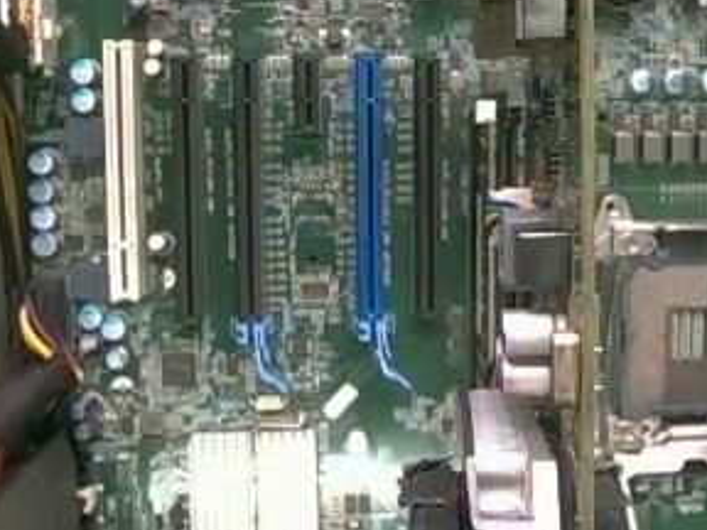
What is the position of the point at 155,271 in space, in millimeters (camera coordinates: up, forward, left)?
(-2, 338, 66)

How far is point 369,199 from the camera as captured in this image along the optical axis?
331mm

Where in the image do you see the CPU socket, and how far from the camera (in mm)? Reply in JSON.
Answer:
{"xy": [691, 330], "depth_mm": 343}

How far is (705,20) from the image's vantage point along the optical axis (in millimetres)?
329

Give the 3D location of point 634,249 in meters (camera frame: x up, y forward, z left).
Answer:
(0.006, 0.334, -0.099)

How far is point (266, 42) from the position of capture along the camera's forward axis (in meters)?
0.329

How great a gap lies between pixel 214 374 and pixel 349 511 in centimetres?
6.8

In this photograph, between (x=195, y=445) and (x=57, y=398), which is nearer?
(x=57, y=398)

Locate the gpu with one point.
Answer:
[580, 224]

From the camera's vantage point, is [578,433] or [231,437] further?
[231,437]

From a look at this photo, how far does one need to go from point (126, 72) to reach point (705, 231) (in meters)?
0.206

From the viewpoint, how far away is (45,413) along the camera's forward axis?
30.8 cm

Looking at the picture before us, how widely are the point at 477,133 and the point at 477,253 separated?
0.136 ft

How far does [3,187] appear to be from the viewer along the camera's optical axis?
0.322 m

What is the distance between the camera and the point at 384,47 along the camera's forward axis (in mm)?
329

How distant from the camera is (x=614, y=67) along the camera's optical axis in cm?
33.1

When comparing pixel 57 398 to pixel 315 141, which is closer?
pixel 57 398

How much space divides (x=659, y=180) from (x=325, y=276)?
123 millimetres

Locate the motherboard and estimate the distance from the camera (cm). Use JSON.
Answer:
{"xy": [288, 224], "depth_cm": 33.7}

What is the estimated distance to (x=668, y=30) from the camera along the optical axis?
0.329 metres
